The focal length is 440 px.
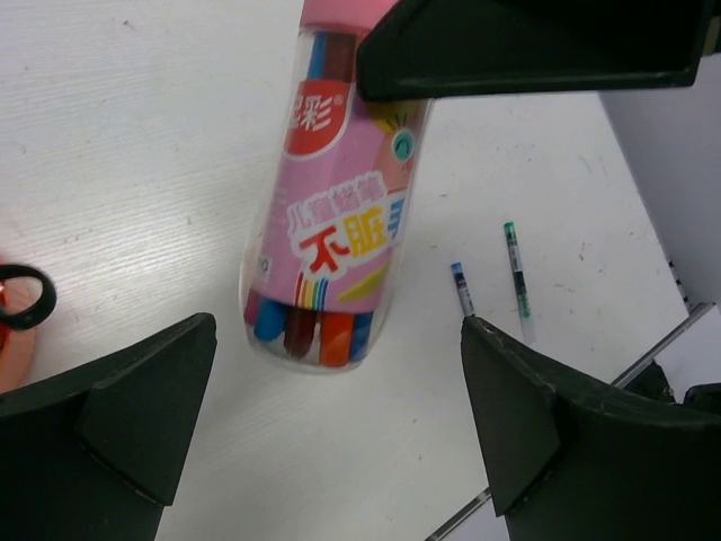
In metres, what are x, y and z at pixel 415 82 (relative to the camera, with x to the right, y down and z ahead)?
(0.015, -0.047, 0.107)

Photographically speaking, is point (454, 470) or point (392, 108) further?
point (454, 470)

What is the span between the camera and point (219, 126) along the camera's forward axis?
1.298ft

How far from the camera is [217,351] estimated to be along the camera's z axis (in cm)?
36.3

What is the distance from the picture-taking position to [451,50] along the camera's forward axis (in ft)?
0.35

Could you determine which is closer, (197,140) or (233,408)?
(233,408)

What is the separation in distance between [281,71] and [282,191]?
0.36 meters

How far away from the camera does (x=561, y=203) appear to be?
1.870ft

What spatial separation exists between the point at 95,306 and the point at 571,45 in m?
0.34

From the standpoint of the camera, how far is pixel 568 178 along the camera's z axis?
0.58 m

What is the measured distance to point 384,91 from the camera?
4.25 inches

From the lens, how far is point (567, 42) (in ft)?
0.35

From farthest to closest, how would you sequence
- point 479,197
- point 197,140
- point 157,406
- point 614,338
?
point 614,338 → point 479,197 → point 197,140 → point 157,406

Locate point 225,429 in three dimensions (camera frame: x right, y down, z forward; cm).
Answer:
(-10.2, 12.5, 35.5)

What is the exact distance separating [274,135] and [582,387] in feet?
1.26

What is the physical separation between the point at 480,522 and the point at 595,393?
429mm

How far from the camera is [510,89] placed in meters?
0.11

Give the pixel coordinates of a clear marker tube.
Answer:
(338, 214)
